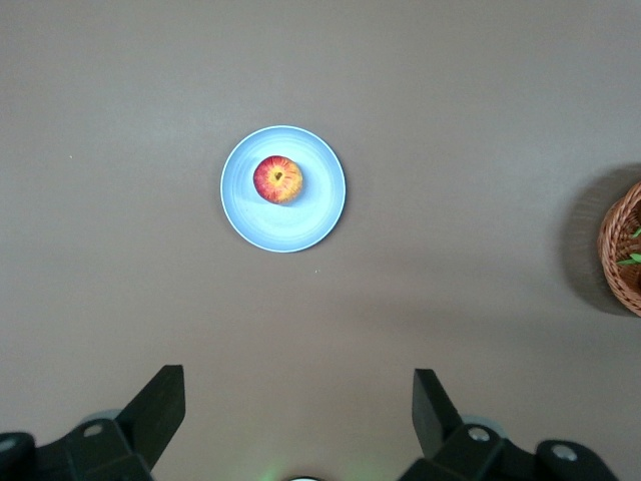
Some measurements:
Prompt: what sideways move puts the gripper in line with the apple?
Response: left 5.9cm

Prompt: If we only count the gripper's forward direction, how far is the apple from the fingertips?
Response: 42.2cm

Prompt: Up-down offset from the TCP line to the apple, per the wrist camera?
Response: up 12.9cm

